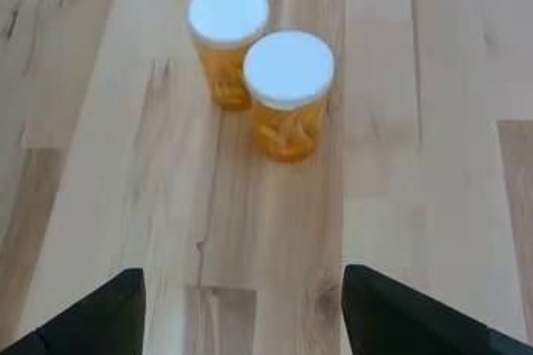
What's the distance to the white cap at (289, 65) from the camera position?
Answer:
25.1 cm
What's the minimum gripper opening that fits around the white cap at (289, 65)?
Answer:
4.4 cm
